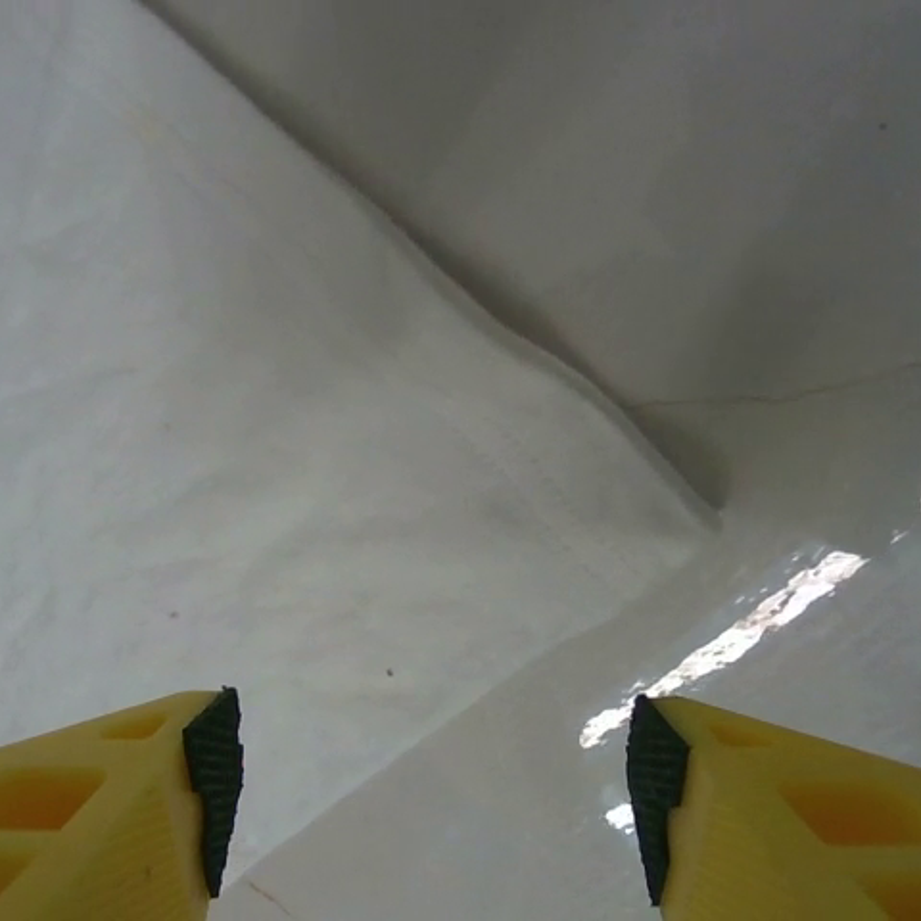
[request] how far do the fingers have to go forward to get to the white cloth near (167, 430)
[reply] ~0.075 metres
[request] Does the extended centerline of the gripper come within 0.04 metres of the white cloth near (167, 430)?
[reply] no
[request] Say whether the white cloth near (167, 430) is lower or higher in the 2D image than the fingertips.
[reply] higher
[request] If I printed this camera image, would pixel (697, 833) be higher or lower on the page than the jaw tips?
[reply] lower
